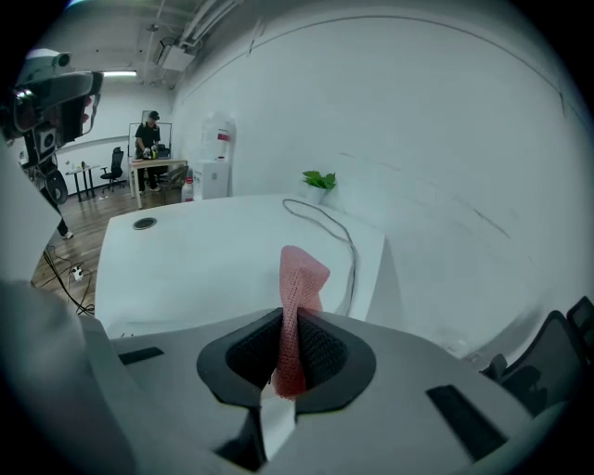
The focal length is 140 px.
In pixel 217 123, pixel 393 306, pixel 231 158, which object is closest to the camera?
pixel 393 306

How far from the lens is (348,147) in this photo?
64.5 cm

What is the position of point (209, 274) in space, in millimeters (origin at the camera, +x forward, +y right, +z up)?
(206, -143, -58)

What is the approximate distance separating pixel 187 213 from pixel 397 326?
4.061ft

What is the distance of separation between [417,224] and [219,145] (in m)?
1.649

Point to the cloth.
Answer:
[297, 277]

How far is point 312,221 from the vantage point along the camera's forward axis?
52.6 centimetres

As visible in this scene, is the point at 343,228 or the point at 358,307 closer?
the point at 358,307

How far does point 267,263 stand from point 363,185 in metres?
0.653

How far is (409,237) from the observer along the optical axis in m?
0.591

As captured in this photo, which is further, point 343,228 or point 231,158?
point 231,158

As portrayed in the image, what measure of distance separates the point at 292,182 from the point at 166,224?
0.777 metres

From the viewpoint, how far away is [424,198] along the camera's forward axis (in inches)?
19.85

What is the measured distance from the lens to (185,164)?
2.013m

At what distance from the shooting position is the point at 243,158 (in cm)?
113.6

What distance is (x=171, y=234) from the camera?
25.7 cm

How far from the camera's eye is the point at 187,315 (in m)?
0.138

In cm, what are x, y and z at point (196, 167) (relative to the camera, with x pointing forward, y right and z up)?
(113.7, -99.3, 71.2)
